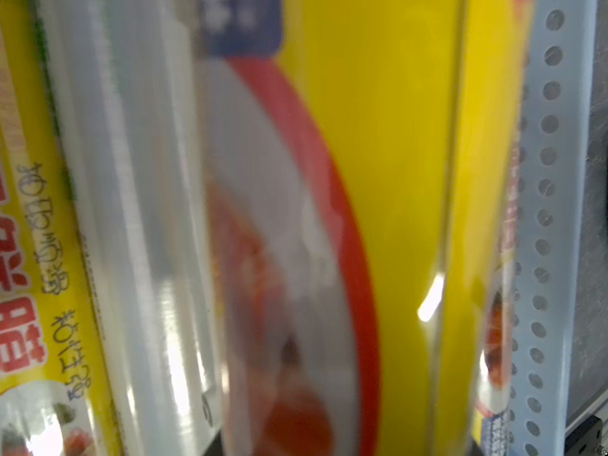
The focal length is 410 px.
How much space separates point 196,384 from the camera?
0.151 metres

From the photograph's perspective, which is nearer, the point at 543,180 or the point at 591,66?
the point at 591,66

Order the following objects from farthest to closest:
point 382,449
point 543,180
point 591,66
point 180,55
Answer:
1. point 543,180
2. point 591,66
3. point 180,55
4. point 382,449

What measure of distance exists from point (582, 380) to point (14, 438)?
482 millimetres

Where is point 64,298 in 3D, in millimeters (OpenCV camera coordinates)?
(-71, 19, 130)

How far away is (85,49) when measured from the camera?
0.114m

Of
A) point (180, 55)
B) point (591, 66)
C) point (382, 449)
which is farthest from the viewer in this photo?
point (591, 66)

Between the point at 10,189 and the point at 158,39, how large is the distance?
0.183 feet

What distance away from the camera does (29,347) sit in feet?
0.408

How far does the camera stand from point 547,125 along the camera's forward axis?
19.1 cm

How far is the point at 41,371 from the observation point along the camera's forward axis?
0.127 m

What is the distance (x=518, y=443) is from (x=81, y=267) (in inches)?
9.88

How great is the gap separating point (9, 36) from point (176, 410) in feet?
0.382

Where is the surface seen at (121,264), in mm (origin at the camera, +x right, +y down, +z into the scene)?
(-55, 10, 130)

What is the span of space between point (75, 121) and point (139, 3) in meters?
0.036

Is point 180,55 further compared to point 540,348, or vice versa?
point 540,348

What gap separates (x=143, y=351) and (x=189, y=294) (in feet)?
0.071

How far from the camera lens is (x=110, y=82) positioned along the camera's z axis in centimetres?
11.9

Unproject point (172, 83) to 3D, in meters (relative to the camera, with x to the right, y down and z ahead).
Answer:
(-0.039, -0.041, 0.125)

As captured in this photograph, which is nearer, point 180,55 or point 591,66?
point 180,55

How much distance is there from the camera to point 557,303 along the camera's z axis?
8.12 inches

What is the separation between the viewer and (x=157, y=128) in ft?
0.421

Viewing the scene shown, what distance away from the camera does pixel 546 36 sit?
182mm
